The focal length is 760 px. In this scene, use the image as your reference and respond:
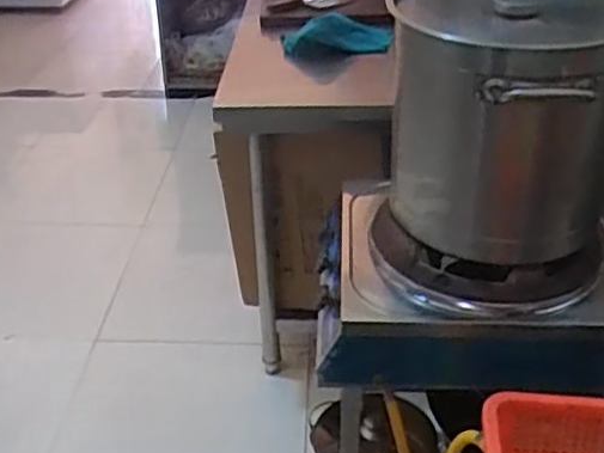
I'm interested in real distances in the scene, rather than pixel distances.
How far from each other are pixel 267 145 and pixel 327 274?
1.266 feet

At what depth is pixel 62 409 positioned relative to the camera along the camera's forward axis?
6.119ft

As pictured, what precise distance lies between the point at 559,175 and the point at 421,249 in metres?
0.236

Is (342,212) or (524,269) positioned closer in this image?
(524,269)

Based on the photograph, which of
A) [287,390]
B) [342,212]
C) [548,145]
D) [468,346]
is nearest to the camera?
[548,145]

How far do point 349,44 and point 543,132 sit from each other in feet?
2.789

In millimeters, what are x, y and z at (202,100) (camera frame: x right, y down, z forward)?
(-374, -473, 2838)

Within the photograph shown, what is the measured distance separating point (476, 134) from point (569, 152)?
0.421 feet

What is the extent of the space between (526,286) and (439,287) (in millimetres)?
127

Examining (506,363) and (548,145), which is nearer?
(548,145)

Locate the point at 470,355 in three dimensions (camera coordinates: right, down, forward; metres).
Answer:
(0.252, 0.192, 1.144)

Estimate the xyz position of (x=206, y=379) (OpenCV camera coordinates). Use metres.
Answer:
(-0.240, 0.383, 1.925)

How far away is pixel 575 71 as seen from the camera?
93.4 centimetres

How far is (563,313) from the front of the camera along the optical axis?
3.633 ft

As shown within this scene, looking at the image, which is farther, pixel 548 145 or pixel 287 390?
pixel 287 390

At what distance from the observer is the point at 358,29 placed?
69.98 inches

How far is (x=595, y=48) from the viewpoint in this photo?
91.9 cm

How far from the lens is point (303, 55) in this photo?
1741 millimetres

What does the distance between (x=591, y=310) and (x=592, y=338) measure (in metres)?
0.049

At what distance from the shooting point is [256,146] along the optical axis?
5.105ft

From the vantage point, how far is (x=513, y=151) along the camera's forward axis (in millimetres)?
1051

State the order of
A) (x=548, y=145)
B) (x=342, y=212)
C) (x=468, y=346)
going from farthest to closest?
(x=342, y=212) > (x=468, y=346) > (x=548, y=145)

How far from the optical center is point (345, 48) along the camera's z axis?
1783 mm
